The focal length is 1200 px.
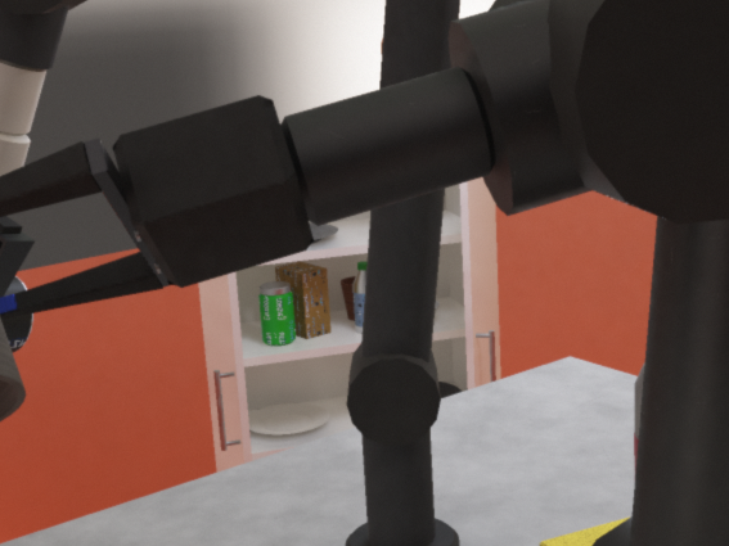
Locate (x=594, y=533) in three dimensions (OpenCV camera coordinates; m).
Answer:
(0.189, 0.214, 0.977)

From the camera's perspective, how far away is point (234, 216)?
0.46 m

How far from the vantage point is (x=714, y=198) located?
448 mm

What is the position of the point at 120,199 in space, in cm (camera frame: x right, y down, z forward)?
(-9.0, -2.7, 44.8)

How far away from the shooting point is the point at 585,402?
4.422 feet

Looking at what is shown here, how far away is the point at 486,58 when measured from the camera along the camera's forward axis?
1.483ft

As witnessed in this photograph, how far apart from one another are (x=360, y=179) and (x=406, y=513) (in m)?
0.53

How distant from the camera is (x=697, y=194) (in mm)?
446

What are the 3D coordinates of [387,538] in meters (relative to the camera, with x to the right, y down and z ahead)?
(0.018, 0.211, 0.953)

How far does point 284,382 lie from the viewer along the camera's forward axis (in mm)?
2687

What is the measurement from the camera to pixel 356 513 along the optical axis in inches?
43.65

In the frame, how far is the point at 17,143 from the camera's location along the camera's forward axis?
88.3 centimetres

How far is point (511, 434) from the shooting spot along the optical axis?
1.27 m
